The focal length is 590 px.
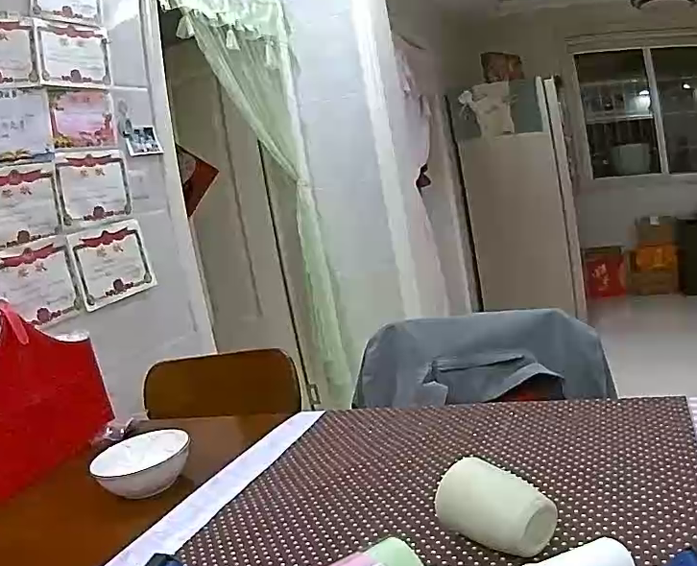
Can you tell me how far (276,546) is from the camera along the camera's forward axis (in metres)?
0.61

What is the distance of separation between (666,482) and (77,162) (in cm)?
152.9

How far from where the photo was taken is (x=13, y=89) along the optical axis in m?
1.28

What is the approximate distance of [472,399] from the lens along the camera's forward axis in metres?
1.13

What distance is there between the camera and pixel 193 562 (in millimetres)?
608

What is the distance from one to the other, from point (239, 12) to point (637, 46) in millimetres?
3766

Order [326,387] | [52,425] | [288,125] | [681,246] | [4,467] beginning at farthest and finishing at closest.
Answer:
[681,246] → [326,387] → [288,125] → [52,425] → [4,467]

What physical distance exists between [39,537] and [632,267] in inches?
186.60

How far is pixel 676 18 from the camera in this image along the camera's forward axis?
4247 mm

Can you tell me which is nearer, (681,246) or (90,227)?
(90,227)

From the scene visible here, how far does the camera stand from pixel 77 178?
1.47 m

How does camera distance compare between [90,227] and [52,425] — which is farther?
[90,227]

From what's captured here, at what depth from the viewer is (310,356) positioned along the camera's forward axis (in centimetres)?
281.3

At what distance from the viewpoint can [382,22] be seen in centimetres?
264.9

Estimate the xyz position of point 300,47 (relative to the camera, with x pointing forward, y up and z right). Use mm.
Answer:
(2636, 1113, -249)

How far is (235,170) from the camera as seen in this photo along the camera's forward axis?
267.9cm

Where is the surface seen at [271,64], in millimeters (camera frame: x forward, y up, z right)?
(2464, 960, -353)

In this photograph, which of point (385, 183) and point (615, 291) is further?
point (615, 291)

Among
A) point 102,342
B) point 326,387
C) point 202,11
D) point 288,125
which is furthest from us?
point 326,387

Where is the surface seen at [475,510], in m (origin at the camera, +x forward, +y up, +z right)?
(0.517, -0.212, 0.118)

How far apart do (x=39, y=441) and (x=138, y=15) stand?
1.37 m

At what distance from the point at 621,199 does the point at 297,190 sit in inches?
131.47

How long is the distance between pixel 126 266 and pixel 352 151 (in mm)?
1305
